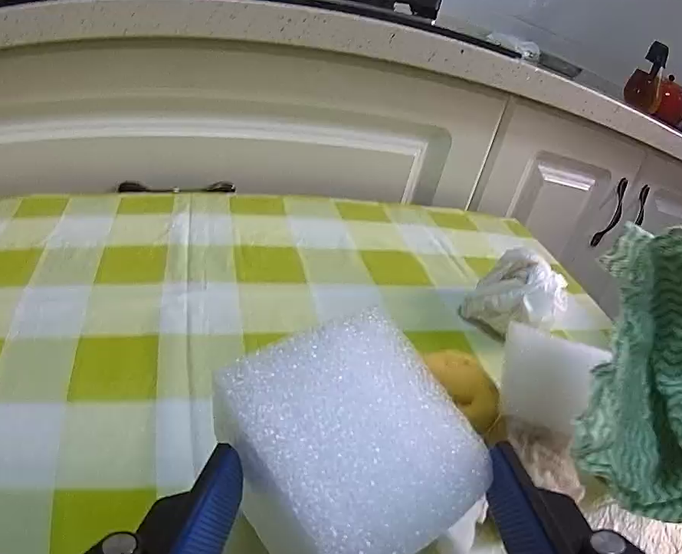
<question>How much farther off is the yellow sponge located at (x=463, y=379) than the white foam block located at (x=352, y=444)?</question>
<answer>About 17.1cm</answer>
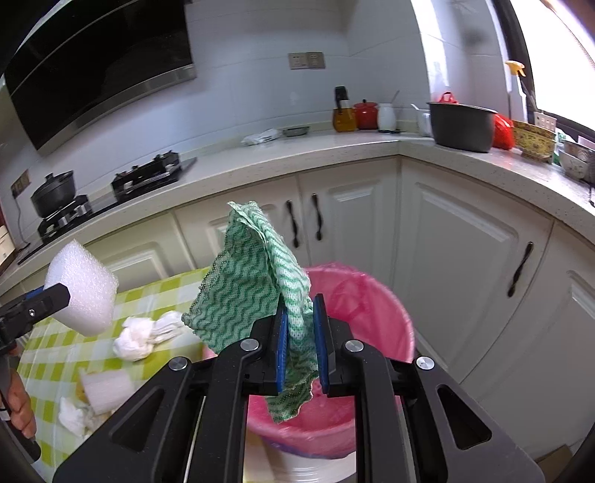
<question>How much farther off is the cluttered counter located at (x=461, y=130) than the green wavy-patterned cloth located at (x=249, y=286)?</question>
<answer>About 20.5cm</answer>
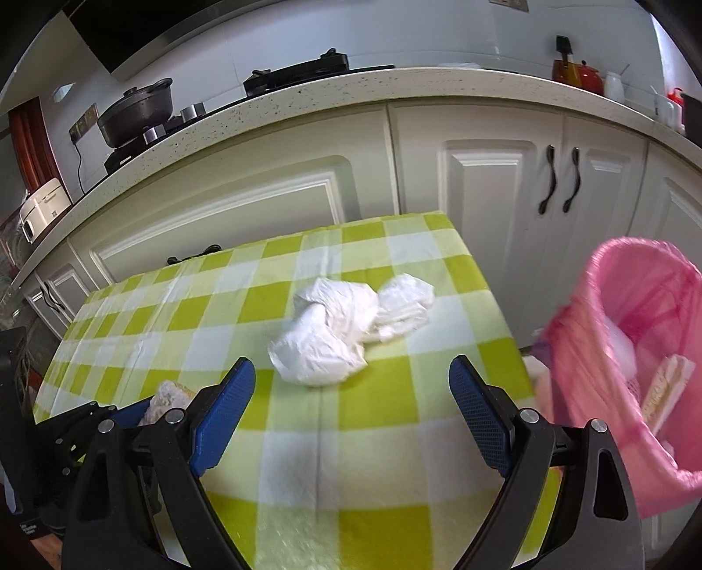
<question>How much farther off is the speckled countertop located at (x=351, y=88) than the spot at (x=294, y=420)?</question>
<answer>About 6.5cm</answer>
